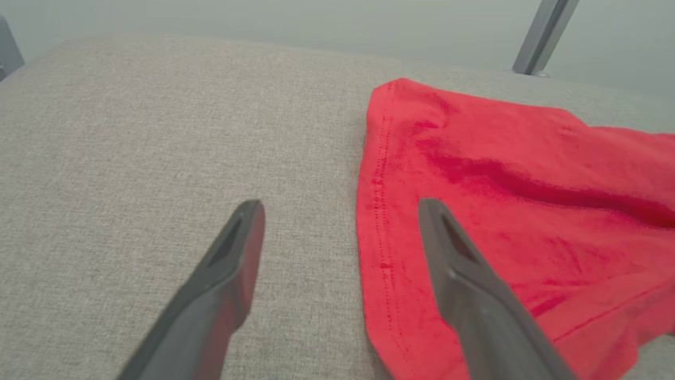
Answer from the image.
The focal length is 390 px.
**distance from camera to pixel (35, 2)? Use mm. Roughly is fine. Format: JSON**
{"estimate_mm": 644}

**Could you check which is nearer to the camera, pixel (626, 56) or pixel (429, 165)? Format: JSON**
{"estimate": "pixel (429, 165)"}

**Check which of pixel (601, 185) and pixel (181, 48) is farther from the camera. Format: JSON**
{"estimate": "pixel (181, 48)"}

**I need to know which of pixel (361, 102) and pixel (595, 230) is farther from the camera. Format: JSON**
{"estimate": "pixel (361, 102)"}

